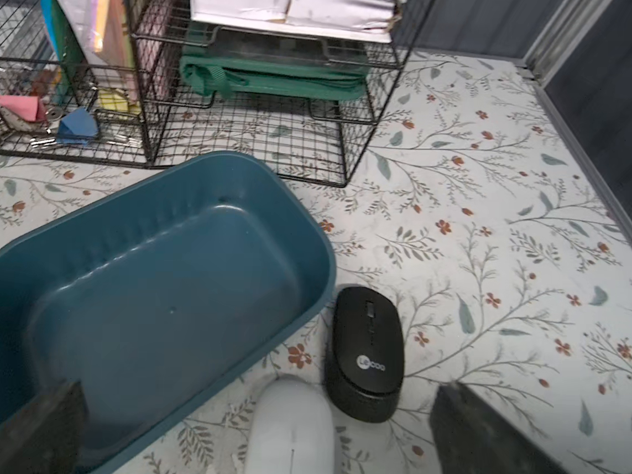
To line the gripper up with the black mouse near [366, 352], it needs to move 7.7 cm to the right.
To line the gripper up with the dark teal storage box near [150, 301], it needs to move 10.3 cm to the left.
The along-axis distance from the fingertips to the dark teal storage box near [150, 301] works out to 18.6 cm.
The gripper's remaining advance to be level with the black mouse near [366, 352] is 14.6 cm.
